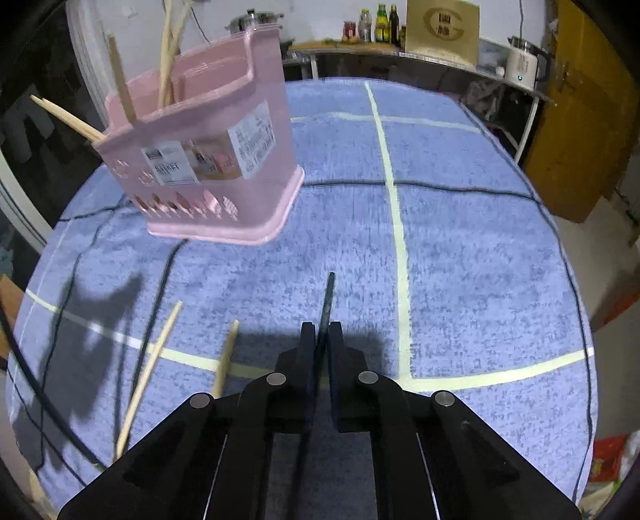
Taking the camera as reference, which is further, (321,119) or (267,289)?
(321,119)

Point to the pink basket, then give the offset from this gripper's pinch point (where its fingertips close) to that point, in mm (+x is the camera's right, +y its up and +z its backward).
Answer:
(208, 160), offset (-69, 104, -3)

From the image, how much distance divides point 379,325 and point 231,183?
0.130 meters

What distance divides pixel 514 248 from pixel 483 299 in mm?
64

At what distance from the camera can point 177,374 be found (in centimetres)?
13.6

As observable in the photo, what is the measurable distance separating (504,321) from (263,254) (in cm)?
18.0

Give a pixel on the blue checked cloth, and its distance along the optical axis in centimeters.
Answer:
[460,248], 16.2 centimeters

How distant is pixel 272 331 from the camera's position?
0.147 metres

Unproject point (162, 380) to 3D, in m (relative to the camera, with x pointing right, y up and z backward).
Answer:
(-0.109, -0.078, -0.134)

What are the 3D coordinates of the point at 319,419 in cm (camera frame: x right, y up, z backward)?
(0.1, -8.2, -11.7)

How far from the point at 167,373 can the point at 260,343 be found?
0.244 ft

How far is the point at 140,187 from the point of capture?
0.547 feet

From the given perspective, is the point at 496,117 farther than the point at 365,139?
Yes

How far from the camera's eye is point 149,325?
0.157 meters

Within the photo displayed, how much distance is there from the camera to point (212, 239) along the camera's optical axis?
19.3 centimetres

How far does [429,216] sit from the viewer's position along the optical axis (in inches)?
7.16

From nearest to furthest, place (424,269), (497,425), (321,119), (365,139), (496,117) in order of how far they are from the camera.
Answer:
(497,425) < (424,269) < (365,139) < (321,119) < (496,117)

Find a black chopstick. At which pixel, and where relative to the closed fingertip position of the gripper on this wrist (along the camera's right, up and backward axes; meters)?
[328,296], offset (0.006, 0.019, -0.026)

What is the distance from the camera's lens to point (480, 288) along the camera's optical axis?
0.143m

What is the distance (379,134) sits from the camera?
262mm
